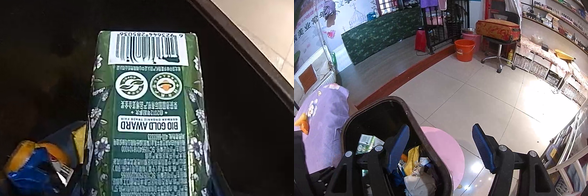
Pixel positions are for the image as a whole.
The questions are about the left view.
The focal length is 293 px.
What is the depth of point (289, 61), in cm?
106.8
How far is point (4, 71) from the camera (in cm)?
23.3
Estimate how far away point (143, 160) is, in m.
0.098
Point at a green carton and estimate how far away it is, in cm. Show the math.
Position in the image: (150, 161)
Edges: (83, 180), (211, 182)
Size in pixels = sqrt((211 - 83)**2 + (182 - 180)**2) = 128 px
Real size ~ 4.5 cm
Depth = focal length * real size / size in pixels = 293 * 4.5 / 128 = 10.3 cm
